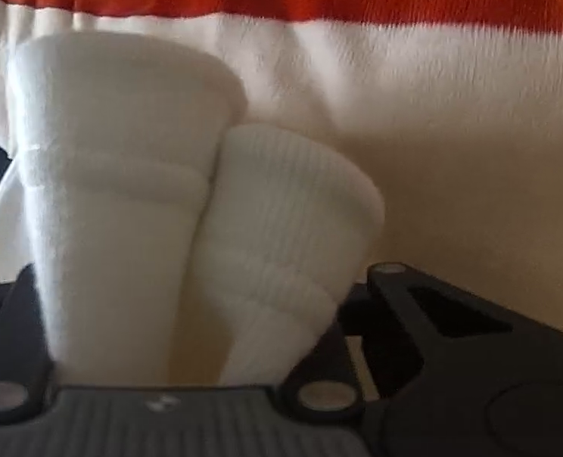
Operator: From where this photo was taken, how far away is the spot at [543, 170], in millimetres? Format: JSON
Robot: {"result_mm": 133}
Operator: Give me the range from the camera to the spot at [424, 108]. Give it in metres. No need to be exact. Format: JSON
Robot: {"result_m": 0.16}
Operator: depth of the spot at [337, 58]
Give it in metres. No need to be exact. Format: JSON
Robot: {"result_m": 0.19}
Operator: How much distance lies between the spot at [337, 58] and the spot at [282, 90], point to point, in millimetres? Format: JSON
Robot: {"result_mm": 25}
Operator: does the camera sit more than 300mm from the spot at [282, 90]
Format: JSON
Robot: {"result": false}
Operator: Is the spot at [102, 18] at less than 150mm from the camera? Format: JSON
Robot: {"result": false}
